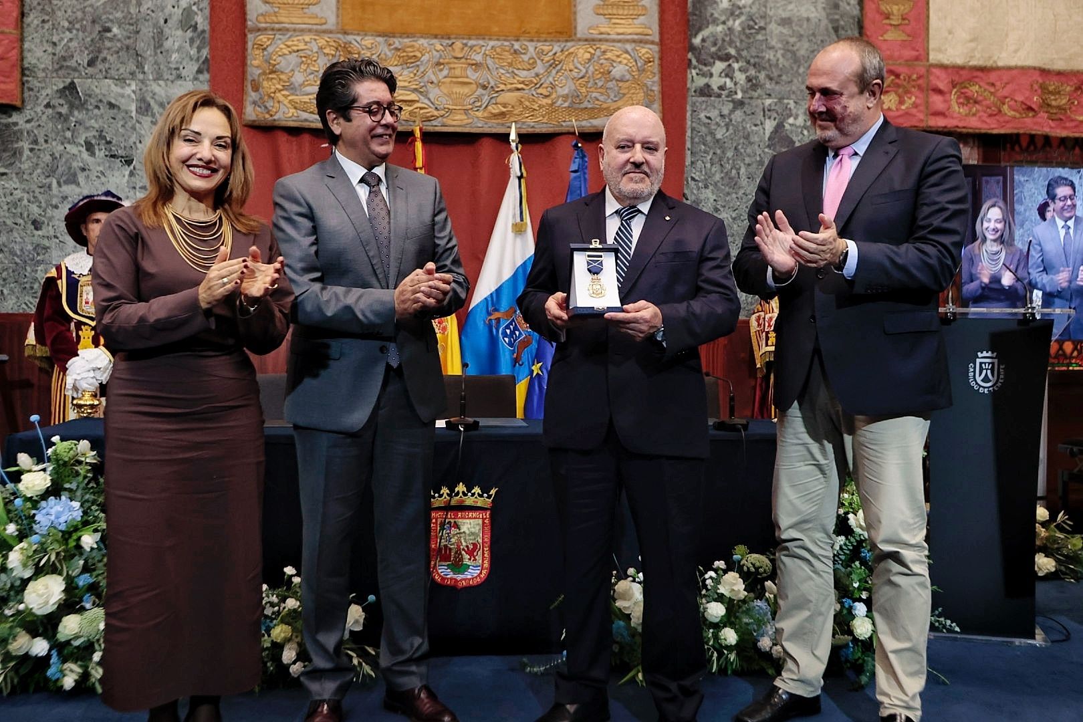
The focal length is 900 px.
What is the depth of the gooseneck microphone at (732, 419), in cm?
350.0
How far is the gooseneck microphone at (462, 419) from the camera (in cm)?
345.1
